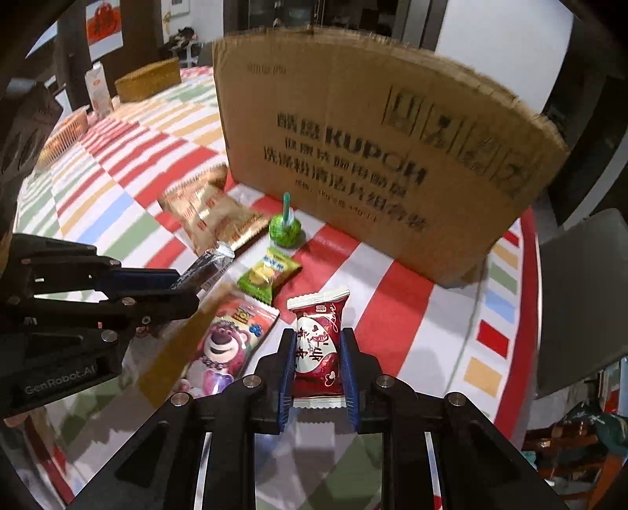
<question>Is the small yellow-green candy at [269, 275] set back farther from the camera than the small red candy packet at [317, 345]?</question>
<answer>Yes</answer>
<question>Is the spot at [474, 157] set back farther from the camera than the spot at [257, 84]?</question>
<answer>No</answer>
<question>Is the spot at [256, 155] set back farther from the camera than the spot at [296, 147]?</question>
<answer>Yes</answer>
